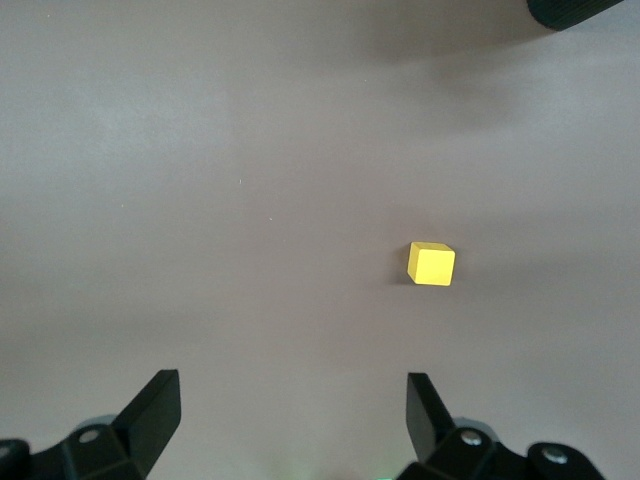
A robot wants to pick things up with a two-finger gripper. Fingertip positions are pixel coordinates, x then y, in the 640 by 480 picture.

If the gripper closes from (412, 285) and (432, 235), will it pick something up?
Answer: Yes

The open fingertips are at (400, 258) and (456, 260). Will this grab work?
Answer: Yes

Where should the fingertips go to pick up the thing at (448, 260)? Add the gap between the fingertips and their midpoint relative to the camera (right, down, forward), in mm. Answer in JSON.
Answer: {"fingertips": [[427, 235], [430, 286]], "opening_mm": 74, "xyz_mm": [147, 28, 535]}

